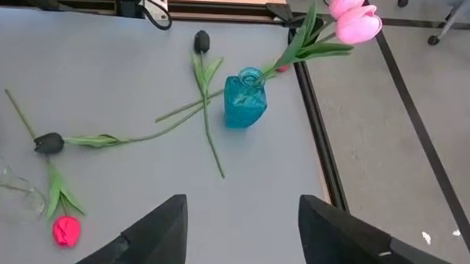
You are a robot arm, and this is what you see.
Q1. Let me check the distance from the stem seen at [28, 126] to the red tulip seen at [66, 228].
A1. Looks like 8.2 in.

Q2. In the real world, how wide is the red tulip seen at [66, 228]?
A2. Maybe 1.5 in.

Q3. Jaw opening for the blue vase?
A3. Around 2.8 in across.

Q4. If I'm looking through this camera, how far away is the stem seen at [28, 126]?
A4. It's about 22.2 in away.

